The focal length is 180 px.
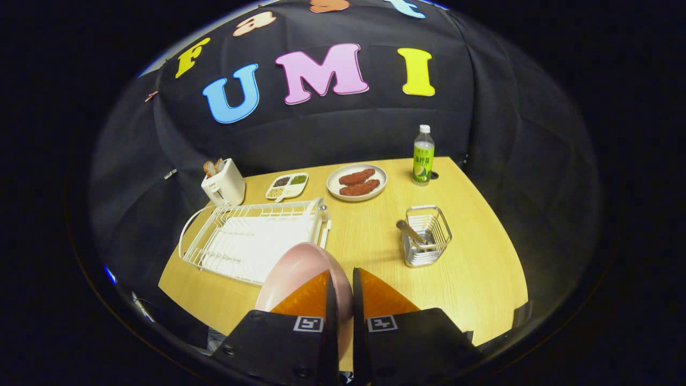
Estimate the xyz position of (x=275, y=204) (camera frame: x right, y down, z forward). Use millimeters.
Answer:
(-192, 13, 446)

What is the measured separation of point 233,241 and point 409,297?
0.501 metres

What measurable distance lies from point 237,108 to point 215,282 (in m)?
0.769

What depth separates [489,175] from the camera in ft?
2.269

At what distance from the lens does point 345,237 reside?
41.3 cm

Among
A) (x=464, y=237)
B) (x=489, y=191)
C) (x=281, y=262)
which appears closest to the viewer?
(x=281, y=262)

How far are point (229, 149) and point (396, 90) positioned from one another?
82.9cm

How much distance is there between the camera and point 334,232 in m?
0.431

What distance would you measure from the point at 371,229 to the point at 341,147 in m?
0.478

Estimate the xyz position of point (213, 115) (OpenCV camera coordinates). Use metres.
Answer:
(-0.635, -0.463, 0.550)

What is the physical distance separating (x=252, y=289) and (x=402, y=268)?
13.33 inches

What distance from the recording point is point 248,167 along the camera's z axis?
30.59 inches

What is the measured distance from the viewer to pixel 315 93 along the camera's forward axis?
0.563 metres

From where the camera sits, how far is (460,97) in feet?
1.846

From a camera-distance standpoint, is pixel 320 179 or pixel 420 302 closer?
pixel 420 302

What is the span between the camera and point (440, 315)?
0.059 metres

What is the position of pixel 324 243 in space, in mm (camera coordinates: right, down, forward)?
(-53, 117, 400)

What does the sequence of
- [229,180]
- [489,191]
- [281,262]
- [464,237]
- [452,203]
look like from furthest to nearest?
[489,191] → [229,180] → [452,203] → [464,237] → [281,262]

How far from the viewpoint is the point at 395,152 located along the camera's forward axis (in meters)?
0.766

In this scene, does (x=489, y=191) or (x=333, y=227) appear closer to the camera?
(x=333, y=227)

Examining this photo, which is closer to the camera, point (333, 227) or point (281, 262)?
point (281, 262)

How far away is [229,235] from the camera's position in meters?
0.466

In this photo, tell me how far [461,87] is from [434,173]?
1.857 feet
